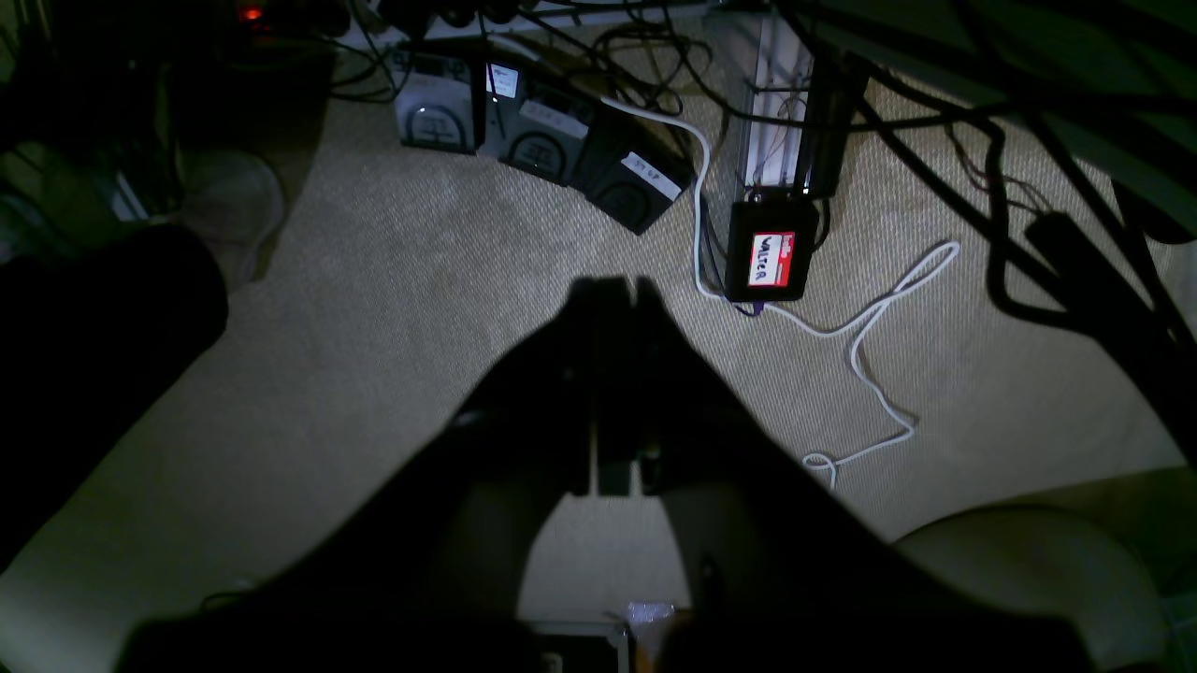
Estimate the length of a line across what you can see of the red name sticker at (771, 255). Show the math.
Actual size ~ 7.8 cm
Opposite edges: (767, 286), (775, 232)
Apparent size = sqrt((775 - 767)**2 + (286 - 232)**2) = 55 px
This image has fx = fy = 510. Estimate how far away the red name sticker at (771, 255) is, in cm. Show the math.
Depth = focal length * actual size / apparent size = 510 * 7.8 / 55 = 72.3 cm
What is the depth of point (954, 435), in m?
1.014
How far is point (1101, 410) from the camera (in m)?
0.959
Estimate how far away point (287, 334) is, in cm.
86.2
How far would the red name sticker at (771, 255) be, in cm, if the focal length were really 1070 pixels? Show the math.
Depth = focal length * actual size / apparent size = 1070 * 7.8 / 55 = 151.7 cm
